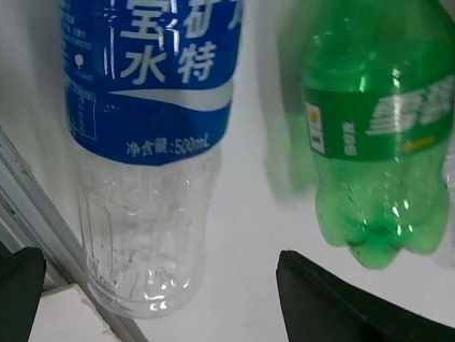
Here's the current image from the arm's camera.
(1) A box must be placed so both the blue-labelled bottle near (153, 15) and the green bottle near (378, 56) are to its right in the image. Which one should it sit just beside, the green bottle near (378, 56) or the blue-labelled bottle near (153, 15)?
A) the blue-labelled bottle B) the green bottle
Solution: A
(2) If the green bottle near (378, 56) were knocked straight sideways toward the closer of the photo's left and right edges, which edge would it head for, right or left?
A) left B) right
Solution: B
